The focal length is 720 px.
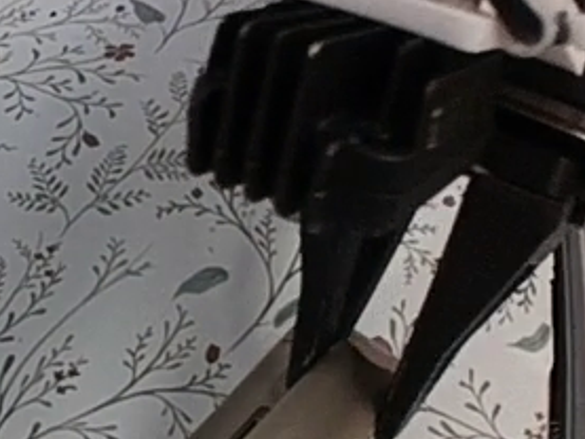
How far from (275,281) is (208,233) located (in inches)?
1.48

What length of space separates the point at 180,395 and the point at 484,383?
4.99 inches

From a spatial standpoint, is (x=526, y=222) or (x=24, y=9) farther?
(x=24, y=9)

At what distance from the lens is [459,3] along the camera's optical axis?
9.7 cm

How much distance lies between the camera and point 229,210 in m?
0.325

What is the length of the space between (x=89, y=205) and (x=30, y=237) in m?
0.032

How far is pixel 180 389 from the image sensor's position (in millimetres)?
257

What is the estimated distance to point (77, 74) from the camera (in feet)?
1.221

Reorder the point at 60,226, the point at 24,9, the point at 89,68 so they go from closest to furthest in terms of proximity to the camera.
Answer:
the point at 60,226, the point at 89,68, the point at 24,9

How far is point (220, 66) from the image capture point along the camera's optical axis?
0.094 m

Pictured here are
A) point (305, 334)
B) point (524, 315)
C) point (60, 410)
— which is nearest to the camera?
point (305, 334)

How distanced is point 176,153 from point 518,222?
22.1cm

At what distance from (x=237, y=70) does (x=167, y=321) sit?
20.0cm

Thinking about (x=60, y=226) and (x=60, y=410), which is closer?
(x=60, y=410)

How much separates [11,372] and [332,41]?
0.205m

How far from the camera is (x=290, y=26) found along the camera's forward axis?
89mm

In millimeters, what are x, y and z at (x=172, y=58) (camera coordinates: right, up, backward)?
(-67, 92, -399)

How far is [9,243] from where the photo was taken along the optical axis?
0.284 meters

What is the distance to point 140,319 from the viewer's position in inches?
10.80

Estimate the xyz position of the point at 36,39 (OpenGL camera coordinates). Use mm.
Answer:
(-145, 106, -389)

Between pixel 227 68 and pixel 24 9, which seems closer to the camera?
pixel 227 68

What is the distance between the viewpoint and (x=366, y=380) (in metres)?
0.192

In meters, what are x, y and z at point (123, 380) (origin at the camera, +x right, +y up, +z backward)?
(-0.061, -0.059, -0.254)
